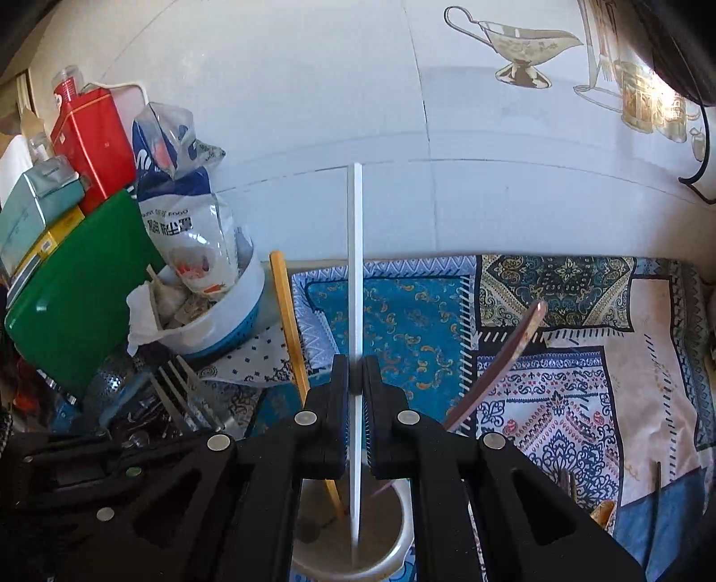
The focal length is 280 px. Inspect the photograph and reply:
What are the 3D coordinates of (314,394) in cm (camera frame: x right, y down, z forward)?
(-1.3, 3.6, 9.6)

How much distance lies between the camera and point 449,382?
262 mm

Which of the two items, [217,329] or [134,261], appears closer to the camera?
[217,329]

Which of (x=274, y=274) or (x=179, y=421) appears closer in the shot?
(x=274, y=274)

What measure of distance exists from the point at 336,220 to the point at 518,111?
9.56 inches

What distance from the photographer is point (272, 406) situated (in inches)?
11.27

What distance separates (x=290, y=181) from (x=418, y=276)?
0.19 metres

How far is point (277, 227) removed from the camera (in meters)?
0.36

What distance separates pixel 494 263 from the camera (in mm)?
289

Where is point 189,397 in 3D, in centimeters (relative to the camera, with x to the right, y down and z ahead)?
(-17.7, 11.2, 25.4)

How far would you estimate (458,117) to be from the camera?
0.20 metres

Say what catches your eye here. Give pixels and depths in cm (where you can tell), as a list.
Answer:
- patterned blue cloth [412,323]: 32.7 cm
- brown utensil [506,358]: 8.9 cm
- fork [179,394]: 25.1 cm
- red tin [94,143]
- wooden chopstick [289,323]: 13.8 cm
- cup [398,551]

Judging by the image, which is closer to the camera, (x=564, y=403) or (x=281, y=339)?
(x=564, y=403)

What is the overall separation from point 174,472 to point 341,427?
0.05m

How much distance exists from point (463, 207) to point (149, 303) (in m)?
0.38

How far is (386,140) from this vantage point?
9.53 inches

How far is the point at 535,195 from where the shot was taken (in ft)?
0.76

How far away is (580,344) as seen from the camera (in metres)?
0.24
